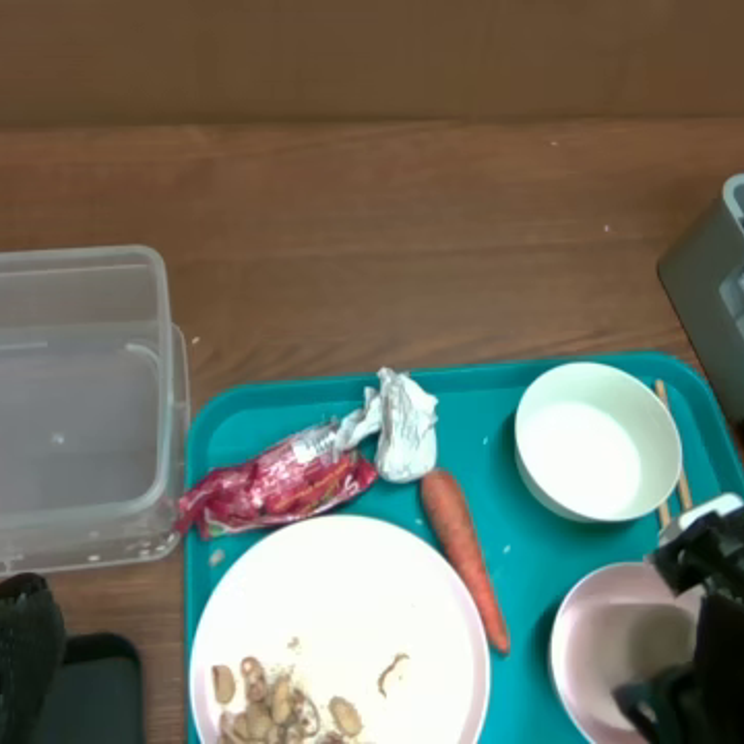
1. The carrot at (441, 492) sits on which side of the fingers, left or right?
From the hand's current position, the carrot at (441, 492) is to the right.
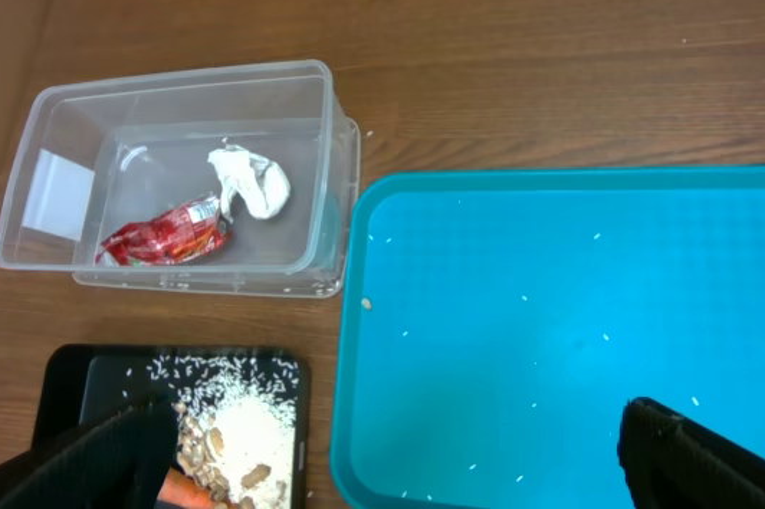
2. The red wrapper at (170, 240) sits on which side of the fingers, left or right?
From the hand's current position, the red wrapper at (170, 240) is to the left.
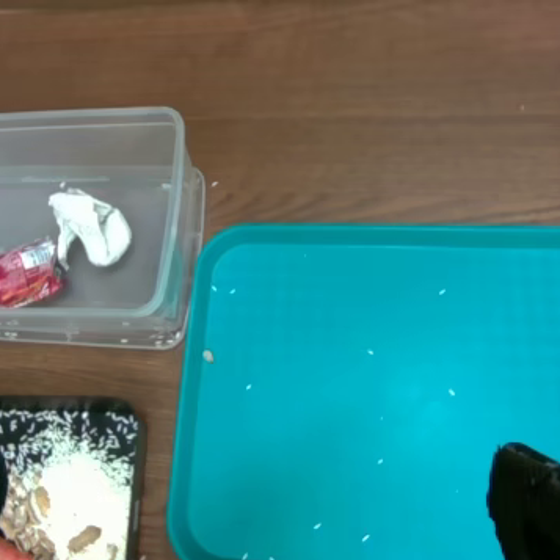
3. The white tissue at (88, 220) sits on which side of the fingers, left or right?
From the hand's current position, the white tissue at (88, 220) is to the left.
